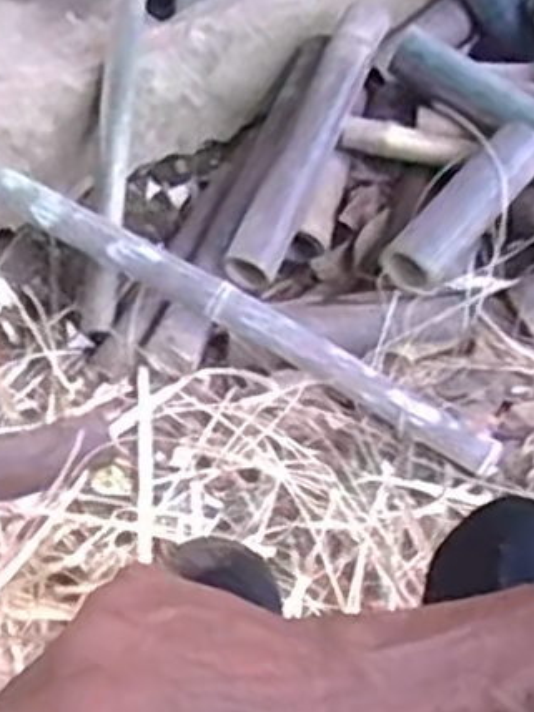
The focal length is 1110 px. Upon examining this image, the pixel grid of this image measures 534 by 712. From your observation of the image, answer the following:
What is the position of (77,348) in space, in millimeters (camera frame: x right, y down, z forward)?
(-248, -9, 1460)

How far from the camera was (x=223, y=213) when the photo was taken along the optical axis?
151.1 centimetres

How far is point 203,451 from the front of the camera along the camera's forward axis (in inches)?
53.00

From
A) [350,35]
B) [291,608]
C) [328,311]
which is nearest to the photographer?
[291,608]

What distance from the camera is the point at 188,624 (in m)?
0.341

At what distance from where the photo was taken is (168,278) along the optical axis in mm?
1386

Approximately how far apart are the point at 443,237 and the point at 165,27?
479 millimetres

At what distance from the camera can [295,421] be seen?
1408mm

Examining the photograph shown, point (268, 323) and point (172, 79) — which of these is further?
point (172, 79)

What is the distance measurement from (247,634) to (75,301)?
3.981ft

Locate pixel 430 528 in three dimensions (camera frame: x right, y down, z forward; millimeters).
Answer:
(184, 194, 1242)

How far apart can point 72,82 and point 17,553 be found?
2.139 feet

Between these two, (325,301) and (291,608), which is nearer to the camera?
(291,608)

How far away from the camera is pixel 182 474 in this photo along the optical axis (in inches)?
52.29

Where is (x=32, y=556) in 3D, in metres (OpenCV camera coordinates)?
(-0.258, 0.221, 1.212)

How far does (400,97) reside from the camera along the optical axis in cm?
169.4

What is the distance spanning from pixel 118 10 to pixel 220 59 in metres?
0.160

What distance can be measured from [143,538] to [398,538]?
0.944ft

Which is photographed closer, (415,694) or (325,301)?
(415,694)

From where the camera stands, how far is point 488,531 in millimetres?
676

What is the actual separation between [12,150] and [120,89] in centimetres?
17.3

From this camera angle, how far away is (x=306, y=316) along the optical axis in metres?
1.455

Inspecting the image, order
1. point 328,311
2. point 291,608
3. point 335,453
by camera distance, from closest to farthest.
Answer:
point 291,608, point 335,453, point 328,311
